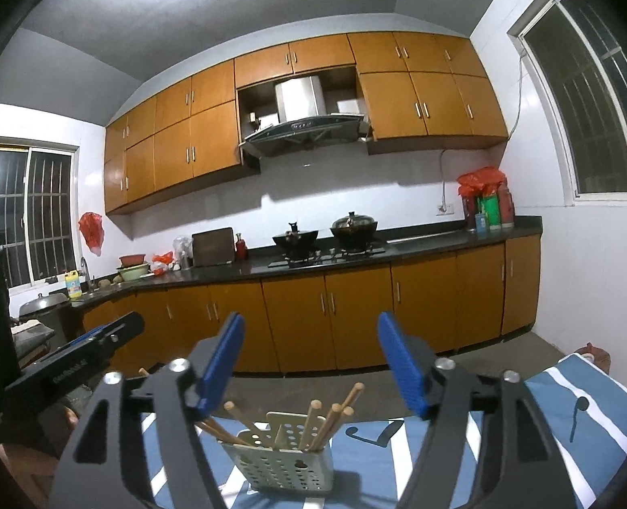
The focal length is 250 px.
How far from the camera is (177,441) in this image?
0.171 feet

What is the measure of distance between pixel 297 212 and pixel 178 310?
1192mm

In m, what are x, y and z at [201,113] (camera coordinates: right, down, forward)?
(-0.875, -1.101, 1.563)

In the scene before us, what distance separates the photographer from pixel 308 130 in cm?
145.5

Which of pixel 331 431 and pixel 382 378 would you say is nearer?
pixel 331 431

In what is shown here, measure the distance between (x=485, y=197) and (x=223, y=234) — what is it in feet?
7.09

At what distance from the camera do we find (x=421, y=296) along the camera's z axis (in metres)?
1.36

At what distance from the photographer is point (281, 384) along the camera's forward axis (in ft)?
4.90

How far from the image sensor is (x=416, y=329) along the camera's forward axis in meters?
1.39

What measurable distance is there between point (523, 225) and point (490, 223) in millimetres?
288

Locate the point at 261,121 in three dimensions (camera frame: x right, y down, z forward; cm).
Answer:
(-44.7, -114.6, 187.8)

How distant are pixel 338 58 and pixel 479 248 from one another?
64.01 inches

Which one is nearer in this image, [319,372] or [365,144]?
[319,372]

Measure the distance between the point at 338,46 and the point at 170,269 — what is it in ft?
7.84

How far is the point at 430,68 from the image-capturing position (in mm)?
1308

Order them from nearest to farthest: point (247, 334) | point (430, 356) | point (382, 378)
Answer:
point (430, 356) < point (382, 378) < point (247, 334)

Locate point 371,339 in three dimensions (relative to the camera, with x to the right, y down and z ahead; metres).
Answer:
(0.359, 0.526, 1.435)

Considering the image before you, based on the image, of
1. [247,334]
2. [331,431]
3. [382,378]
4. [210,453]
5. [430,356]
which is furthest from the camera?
[247,334]

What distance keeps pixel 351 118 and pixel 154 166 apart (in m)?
1.60

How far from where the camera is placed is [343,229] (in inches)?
61.46

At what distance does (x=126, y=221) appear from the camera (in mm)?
2132

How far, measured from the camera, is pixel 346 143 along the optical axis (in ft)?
6.04

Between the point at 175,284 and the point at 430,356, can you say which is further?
the point at 175,284
